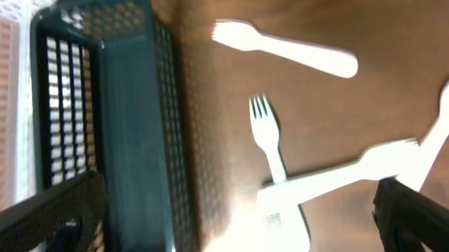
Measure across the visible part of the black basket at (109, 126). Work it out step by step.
True size ~ 13.6 cm
Opposite edges: (34, 130), (179, 113)
Apparent size = sqrt((179 - 34)**2 + (130 - 113)**2) = 146 px
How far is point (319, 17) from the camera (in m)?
0.31
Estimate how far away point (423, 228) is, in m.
0.07
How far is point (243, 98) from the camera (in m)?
0.32
